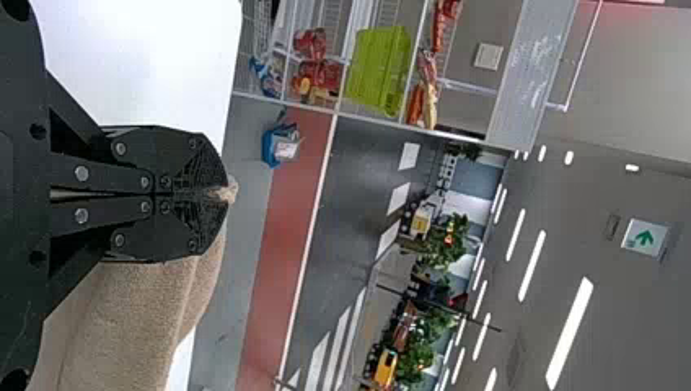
Please tell me the depth of point x=659, y=176 as seen from the camera.
A. 170 centimeters B. 490 centimeters C. 288 centimeters D. 100 centimeters
Answer:
C
Estimate the real-world distance between point x=566, y=325 and point x=546, y=202.
A. 302 centimeters B. 173 centimeters
Answer:
A
Who's farther from the camera here, point x=546, y=202 or point x=553, y=230?
A. point x=546, y=202 B. point x=553, y=230
Answer:
A
Do you think point x=566, y=325 or point x=284, y=121 is closer to the camera?
A. point x=284, y=121 B. point x=566, y=325
Answer:
A
